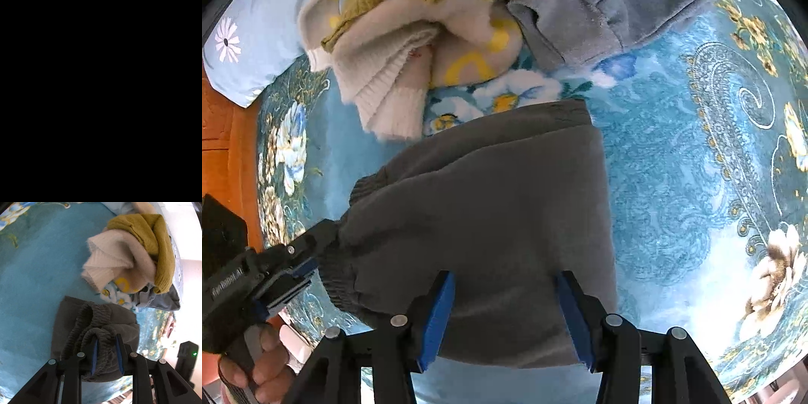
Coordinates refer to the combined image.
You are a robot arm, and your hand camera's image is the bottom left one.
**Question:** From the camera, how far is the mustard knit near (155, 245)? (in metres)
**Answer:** 0.171

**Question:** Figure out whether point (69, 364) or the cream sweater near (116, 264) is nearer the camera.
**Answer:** point (69, 364)

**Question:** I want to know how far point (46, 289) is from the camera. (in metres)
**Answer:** 0.156

